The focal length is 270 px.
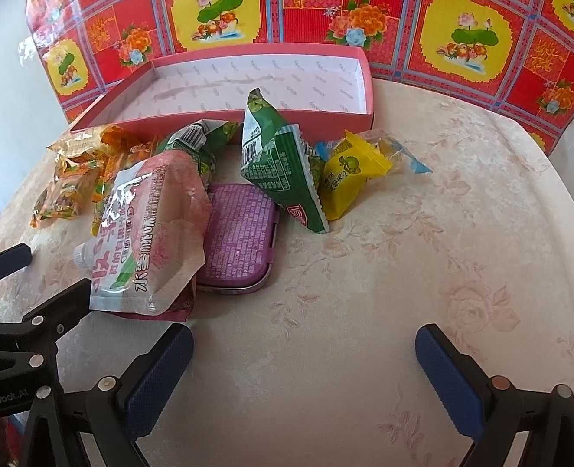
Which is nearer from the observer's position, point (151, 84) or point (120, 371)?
point (120, 371)

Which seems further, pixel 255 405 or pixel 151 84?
pixel 151 84

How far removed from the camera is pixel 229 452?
0.081 m

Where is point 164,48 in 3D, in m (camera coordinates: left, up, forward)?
(0.168, 0.249, 0.267)

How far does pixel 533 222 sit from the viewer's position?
5.23 inches

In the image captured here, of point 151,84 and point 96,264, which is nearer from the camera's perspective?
point 96,264

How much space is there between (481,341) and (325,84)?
0.259 m

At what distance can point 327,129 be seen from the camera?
0.165 meters

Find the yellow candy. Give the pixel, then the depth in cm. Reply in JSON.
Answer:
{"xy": [348, 171], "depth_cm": 12.8}

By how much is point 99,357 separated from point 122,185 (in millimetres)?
89

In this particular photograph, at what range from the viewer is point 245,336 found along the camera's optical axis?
0.110 metres

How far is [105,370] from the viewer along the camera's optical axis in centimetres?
9.9

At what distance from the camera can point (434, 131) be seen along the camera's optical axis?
197mm

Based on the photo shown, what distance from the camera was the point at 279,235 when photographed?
139mm

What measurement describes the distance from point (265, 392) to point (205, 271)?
5.7cm

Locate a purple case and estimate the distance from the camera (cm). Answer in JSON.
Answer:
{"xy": [240, 236], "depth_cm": 12.0}

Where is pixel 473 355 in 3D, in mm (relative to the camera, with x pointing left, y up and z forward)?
(-89, -58, 95)

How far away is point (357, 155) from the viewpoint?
127mm

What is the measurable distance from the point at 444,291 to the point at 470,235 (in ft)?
0.152
